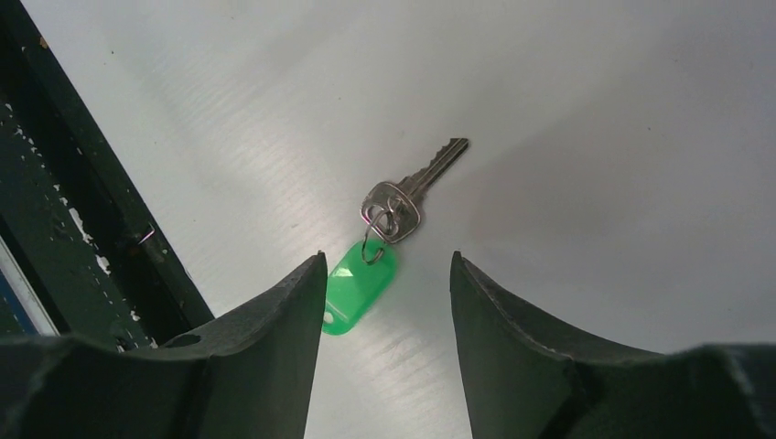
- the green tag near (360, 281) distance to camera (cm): 16.9
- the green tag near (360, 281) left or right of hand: left
